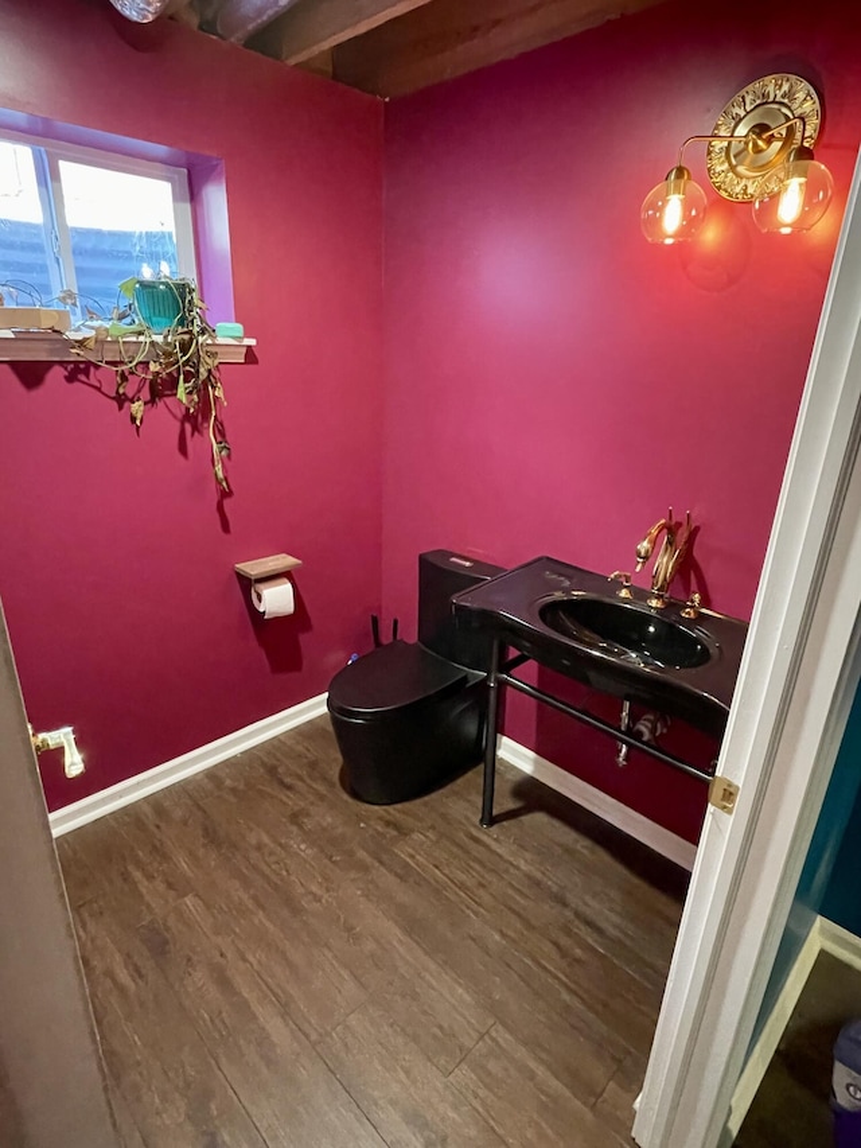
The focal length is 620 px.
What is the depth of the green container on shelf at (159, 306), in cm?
179.2
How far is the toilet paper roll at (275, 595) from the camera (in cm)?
223.0
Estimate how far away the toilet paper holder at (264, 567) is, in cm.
223.4
